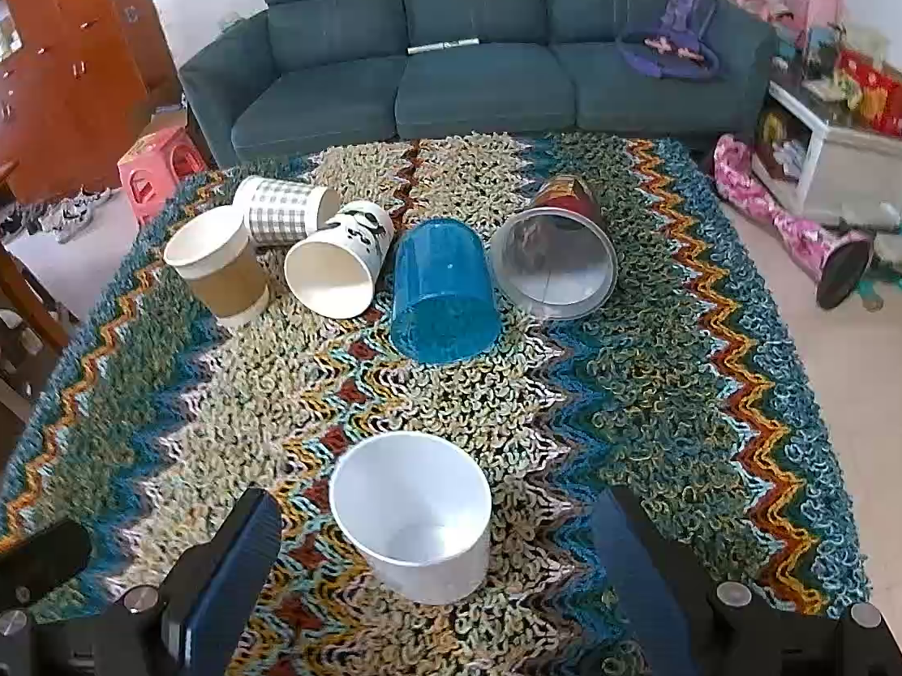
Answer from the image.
(1) Would a block dropped immediately to the image-right of the blue cup at pixel 442,313 crowd the space between the blue cup at pixel 442,313 and the brown paper cup at pixel 212,254?
Solution: no
(2) If the image were wrongly displayed as its mirror image, which way would one look from the brown paper cup at pixel 212,254 to find the blue cup at pixel 442,313, left or right?
Solution: left
